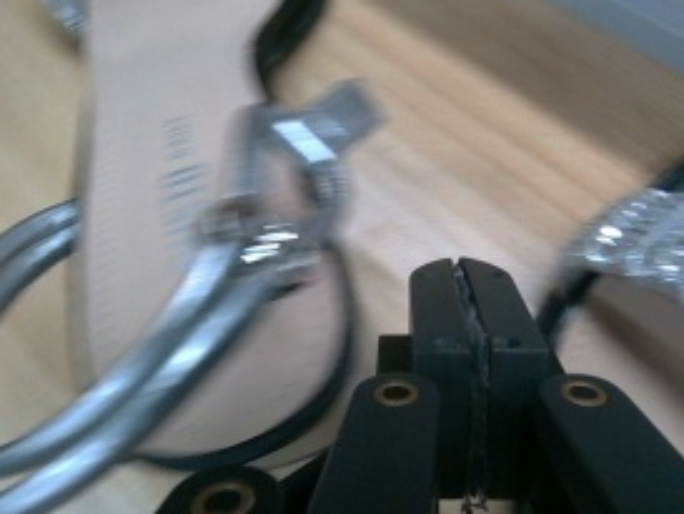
1. Is it pixel 575,166 or pixel 419,332 that's closer to the camera?
pixel 419,332
2. Pixel 645,231: less than 16 centimetres from camera? Return a boolean.
true
3. Can you tell how far pixel 454,224 is from the camera? No need to be exact. Don't use digits.
sixteen centimetres
4. Give me the depth of pixel 384,23. No need to be exact. Don't use digits.
nineteen centimetres
5. How far do you reckon pixel 645,231 is from pixel 36,6? No need to be exact. Don't use digits.
twenty-three centimetres
